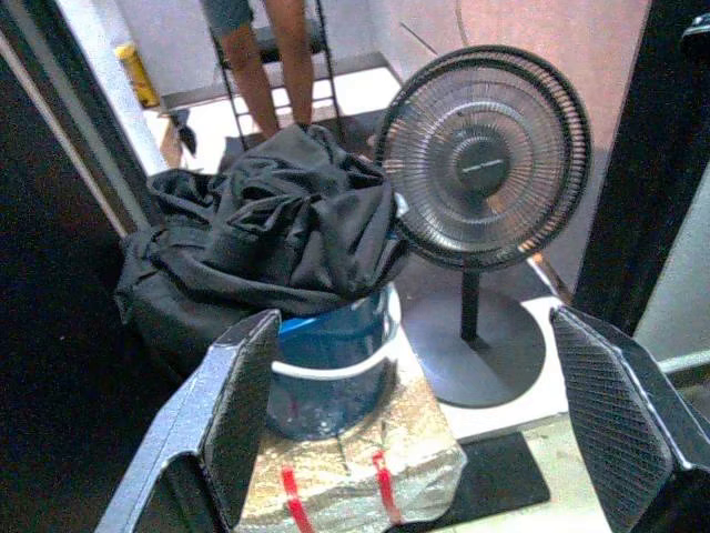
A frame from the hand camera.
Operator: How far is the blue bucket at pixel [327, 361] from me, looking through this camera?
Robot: Approximately 48.1 centimeters
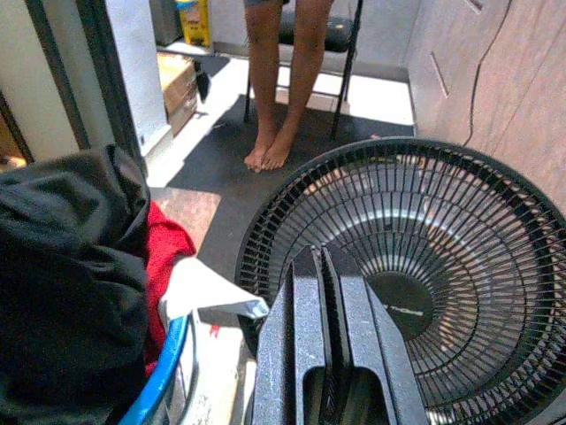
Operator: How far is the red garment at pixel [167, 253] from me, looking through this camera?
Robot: Approximately 31.6 centimeters
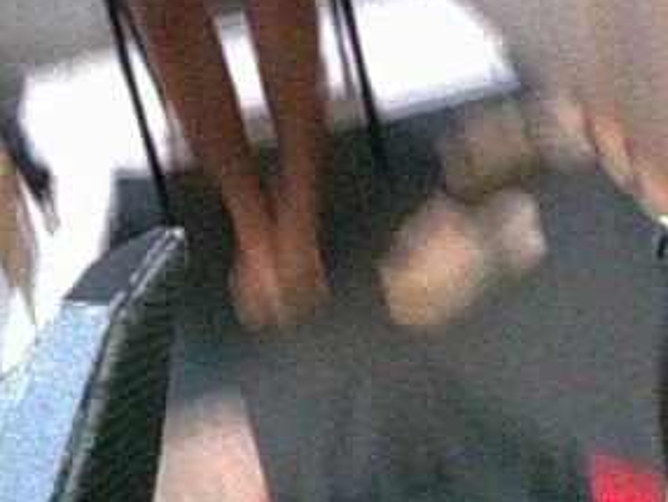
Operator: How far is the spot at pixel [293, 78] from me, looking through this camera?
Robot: Approximately 136.3 centimeters
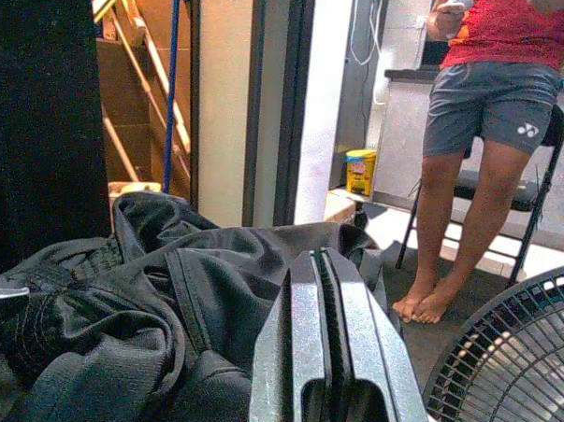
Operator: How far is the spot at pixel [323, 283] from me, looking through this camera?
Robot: Approximately 8.8 centimeters
